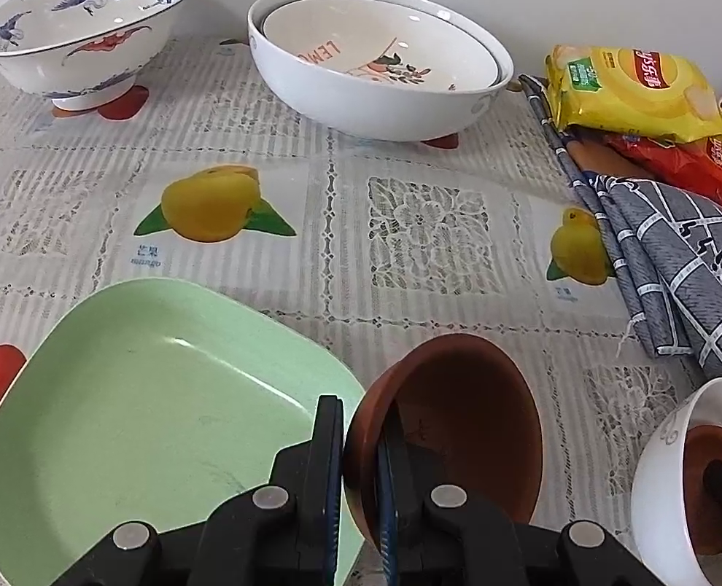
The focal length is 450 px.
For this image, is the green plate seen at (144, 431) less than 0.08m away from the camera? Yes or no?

No.

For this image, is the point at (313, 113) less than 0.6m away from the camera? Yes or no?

Yes.

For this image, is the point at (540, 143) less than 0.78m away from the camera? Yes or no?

Yes.

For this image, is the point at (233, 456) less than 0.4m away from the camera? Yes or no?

Yes.

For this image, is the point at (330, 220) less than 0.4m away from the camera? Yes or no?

Yes.

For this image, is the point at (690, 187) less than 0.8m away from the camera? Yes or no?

Yes.

